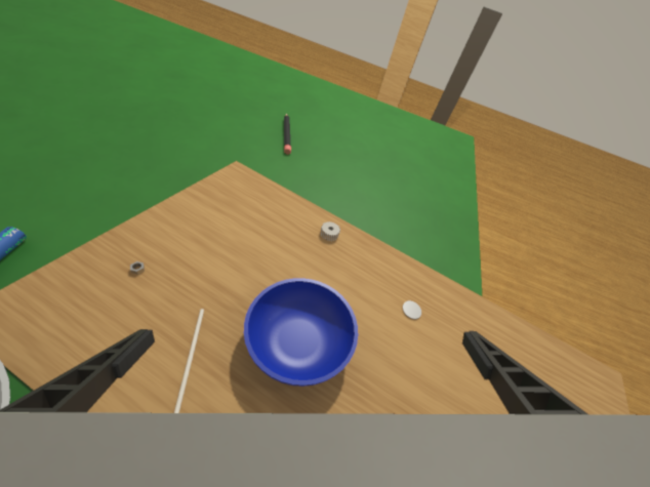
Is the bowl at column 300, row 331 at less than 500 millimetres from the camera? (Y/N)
Y
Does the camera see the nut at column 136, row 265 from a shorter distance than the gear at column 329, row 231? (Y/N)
Y
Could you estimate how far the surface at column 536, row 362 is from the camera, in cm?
28.6 centimetres
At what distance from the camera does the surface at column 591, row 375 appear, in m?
0.287 metres
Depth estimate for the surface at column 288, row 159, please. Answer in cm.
43.8 centimetres
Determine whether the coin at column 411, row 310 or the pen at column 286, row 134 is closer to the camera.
The coin
